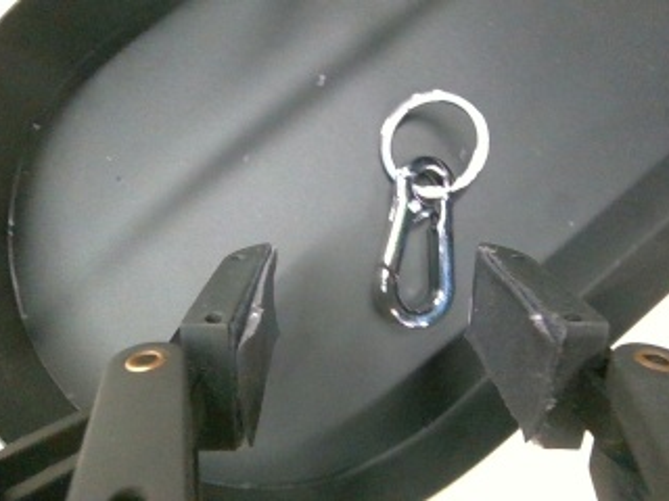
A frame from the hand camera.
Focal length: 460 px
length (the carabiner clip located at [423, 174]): 4.9 cm
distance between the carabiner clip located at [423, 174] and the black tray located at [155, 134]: 8.1 cm
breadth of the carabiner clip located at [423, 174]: 1.9 cm
